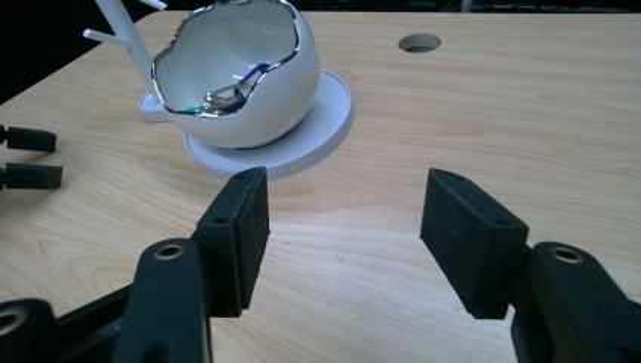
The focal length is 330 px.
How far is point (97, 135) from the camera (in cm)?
37.7
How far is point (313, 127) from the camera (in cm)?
29.6
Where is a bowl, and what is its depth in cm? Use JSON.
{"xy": [236, 65], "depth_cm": 32.5}
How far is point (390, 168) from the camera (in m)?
0.266
